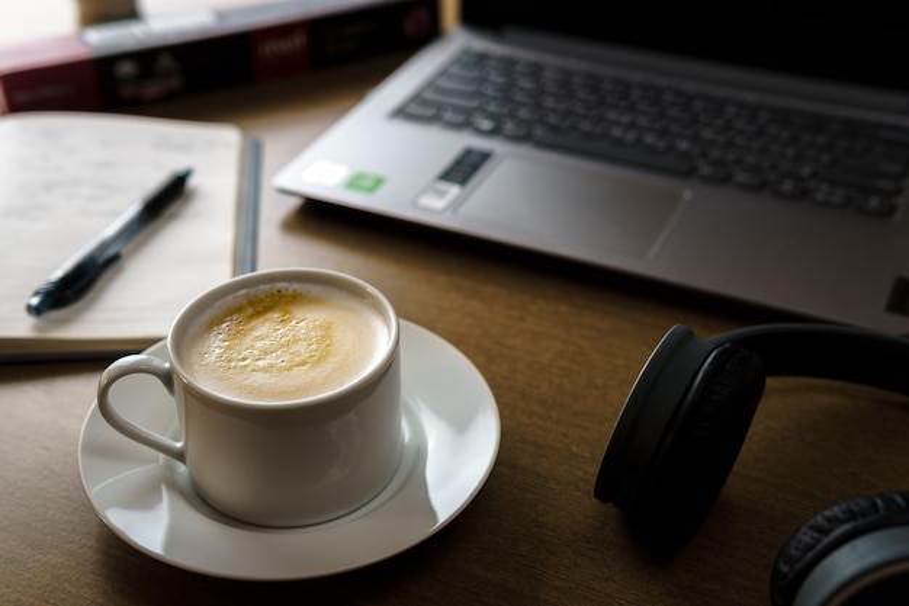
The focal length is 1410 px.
viewer distance to the laptop trackpad near 574,208 (millimetres) = 686
the white saucer near 317,548 actual length (millimetres) = 147
depth at the white saucer near 317,548 (millimetres) = 490
the white coffee cup near 263,406 - width (millimetres) = 90
the black pen near 105,249 physical width (millimetres) = 14
